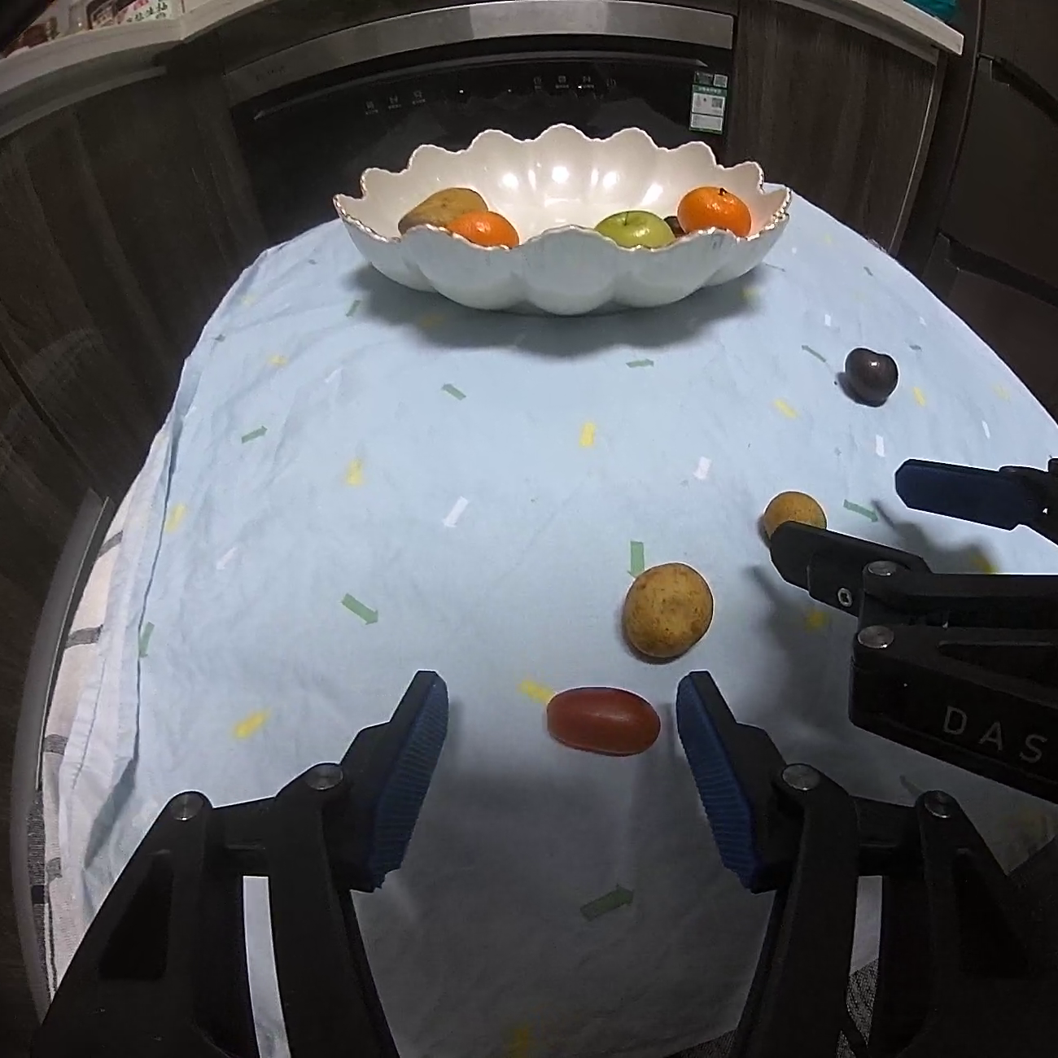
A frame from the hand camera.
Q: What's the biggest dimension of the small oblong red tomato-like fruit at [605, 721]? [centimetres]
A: Approx. 3.1 centimetres
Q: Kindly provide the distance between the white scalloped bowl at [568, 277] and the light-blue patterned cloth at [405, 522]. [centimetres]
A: Approx. 12.3 centimetres
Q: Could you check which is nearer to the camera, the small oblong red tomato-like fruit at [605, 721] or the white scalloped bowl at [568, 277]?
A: The small oblong red tomato-like fruit
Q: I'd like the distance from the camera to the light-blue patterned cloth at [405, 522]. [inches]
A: Approx. 7.0 inches
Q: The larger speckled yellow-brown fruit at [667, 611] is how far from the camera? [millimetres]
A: Approx. 135 millimetres
